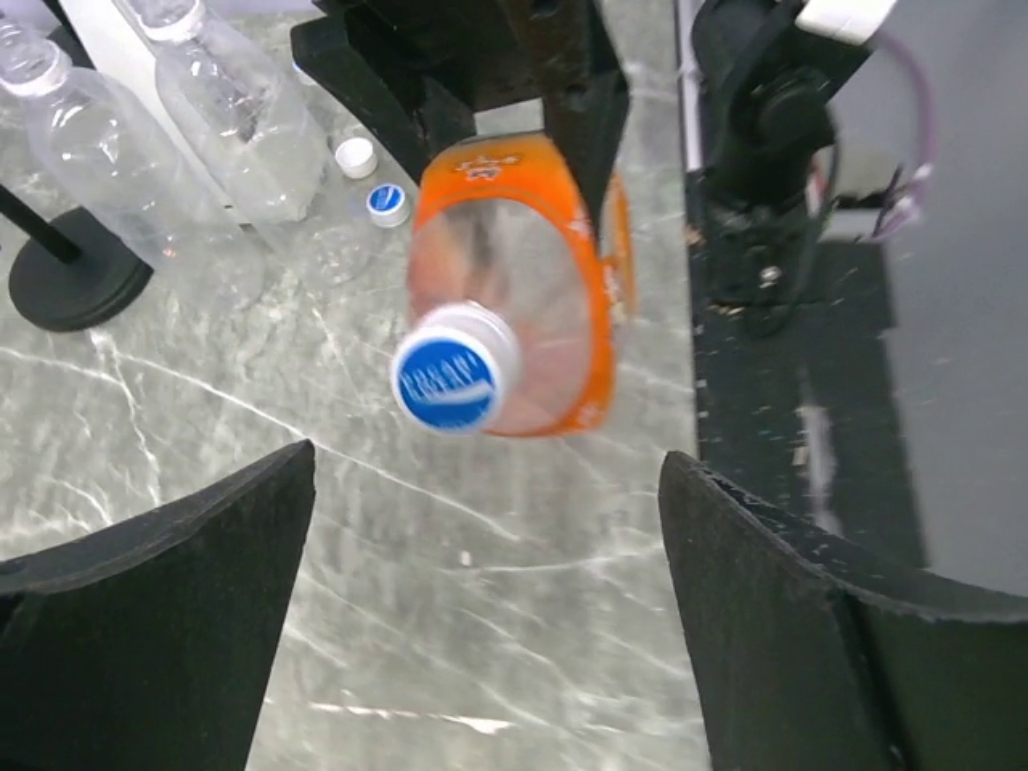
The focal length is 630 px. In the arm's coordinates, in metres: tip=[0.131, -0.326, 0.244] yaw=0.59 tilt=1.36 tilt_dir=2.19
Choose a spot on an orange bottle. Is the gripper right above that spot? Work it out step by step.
Orange bottle: pixel (530, 305)
Spot straight below the gripper: (555, 607)
Offset right in the image ≈ 0.008 m, ignoring height (the point only appears left of the landing spot because of the viewpoint)
Offset up in the image ≈ 0.057 m
Image right, in the arm's axes = (cos(yaw), sin(yaw)) = (cos(0.59), sin(0.59)) = (0.831, 0.556)
Image up, in the arm's axes = (-sin(yaw), cos(yaw)) = (-0.556, 0.831)
Move = offset right * image right + offset up * image up = 0.008 * (0.831, 0.556) + 0.057 * (-0.556, 0.831) = (-0.025, 0.052) m
New position = tip + move = (0.131, -0.326) + (-0.025, 0.052) = (0.106, -0.274) m
Length of the move = sqrt((-0.025)^2 + 0.052^2) = 0.058 m
Lined up (within 0.02 m)? 0.058 >= 0.02, so no
